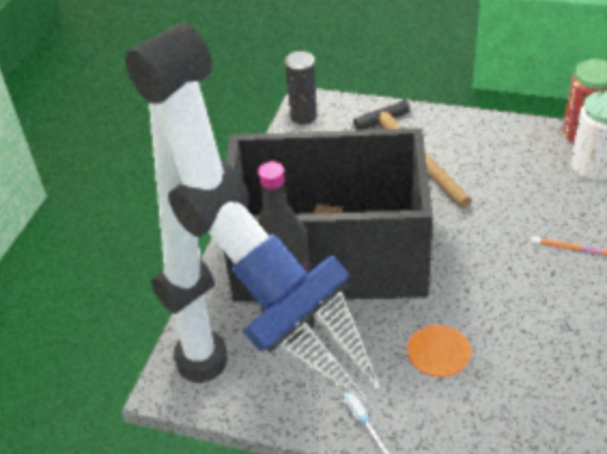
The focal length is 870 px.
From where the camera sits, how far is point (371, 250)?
124.7 centimetres

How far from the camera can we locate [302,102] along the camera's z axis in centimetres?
159.9

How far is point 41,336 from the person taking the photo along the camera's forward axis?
8.138ft

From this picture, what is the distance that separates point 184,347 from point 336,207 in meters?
0.358

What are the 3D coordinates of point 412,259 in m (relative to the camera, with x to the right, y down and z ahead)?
(0.158, 0.047, 1.257)

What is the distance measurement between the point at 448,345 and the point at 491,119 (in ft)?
1.791

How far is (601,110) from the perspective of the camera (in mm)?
1400

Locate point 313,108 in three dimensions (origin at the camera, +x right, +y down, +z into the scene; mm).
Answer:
(18, -221, 1620)

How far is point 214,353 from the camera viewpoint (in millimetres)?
1221

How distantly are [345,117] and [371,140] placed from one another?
0.317 m

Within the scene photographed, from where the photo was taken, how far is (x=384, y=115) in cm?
160.7

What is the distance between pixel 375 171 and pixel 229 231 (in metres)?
0.556

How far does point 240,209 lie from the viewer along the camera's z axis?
882 mm

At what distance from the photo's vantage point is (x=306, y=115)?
1.621 metres
